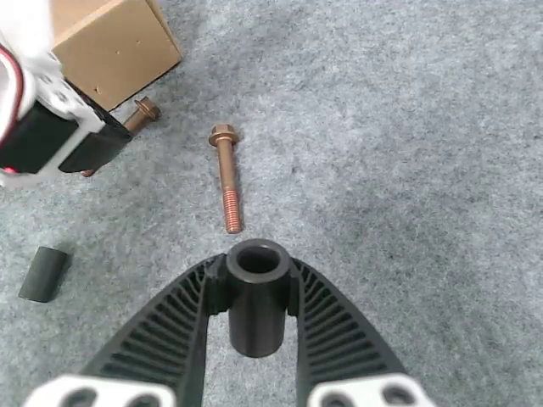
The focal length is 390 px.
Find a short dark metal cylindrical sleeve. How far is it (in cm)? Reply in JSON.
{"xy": [257, 262], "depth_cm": 13.0}
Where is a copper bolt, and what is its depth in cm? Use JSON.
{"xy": [223, 137], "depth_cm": 25.5}
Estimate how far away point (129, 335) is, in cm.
8.9
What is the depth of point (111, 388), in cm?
7.2
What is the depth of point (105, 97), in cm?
28.9
